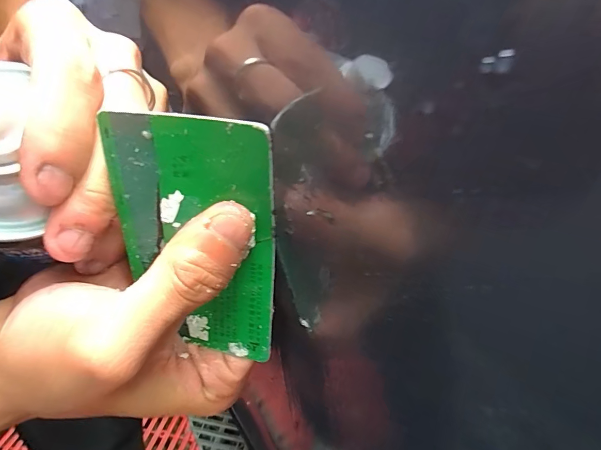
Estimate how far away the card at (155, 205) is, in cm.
12.1
